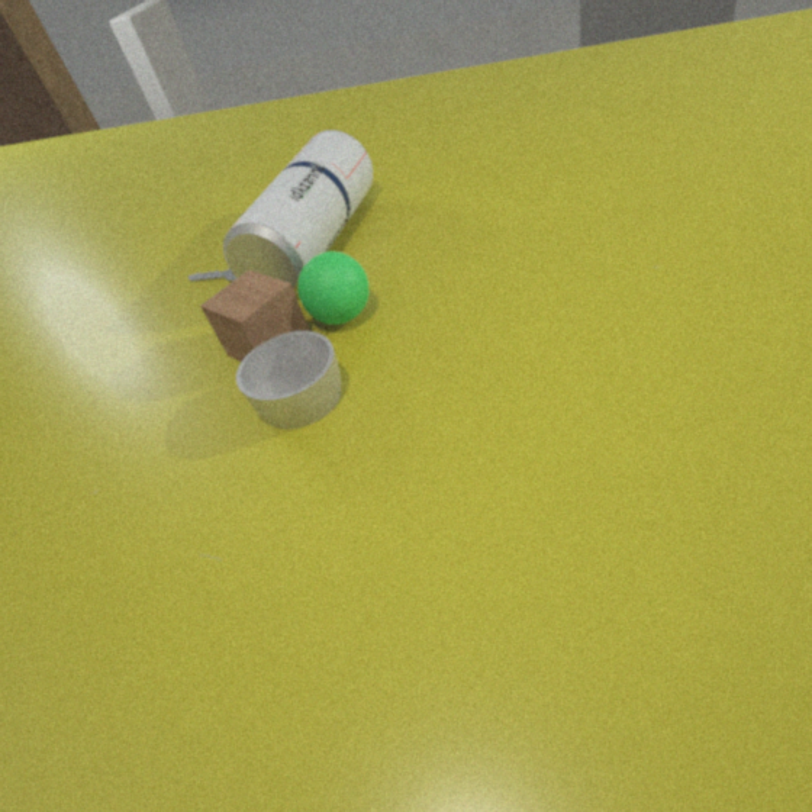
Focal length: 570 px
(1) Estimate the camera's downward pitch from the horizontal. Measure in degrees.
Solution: 44 degrees
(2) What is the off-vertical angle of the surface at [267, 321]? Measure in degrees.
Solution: 0 degrees
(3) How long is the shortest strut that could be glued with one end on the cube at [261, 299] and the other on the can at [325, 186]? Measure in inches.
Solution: 0.6 inches
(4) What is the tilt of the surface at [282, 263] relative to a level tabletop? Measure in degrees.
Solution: 90 degrees
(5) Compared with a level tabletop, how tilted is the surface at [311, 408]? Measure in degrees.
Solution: 82 degrees
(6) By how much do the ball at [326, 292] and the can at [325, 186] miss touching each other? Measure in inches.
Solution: 0.4 inches
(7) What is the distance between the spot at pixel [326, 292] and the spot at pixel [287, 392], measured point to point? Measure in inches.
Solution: 2.3 inches
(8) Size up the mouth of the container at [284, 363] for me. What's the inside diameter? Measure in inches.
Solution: 1.8 inches
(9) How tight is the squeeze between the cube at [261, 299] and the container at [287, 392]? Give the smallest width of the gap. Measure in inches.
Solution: 0.3 inches
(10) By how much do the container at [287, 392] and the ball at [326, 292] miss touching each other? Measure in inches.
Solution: 0.9 inches
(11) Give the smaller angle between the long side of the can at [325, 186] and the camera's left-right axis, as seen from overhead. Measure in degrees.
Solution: 73 degrees
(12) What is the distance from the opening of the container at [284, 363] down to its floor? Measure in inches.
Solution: 0.7 inches
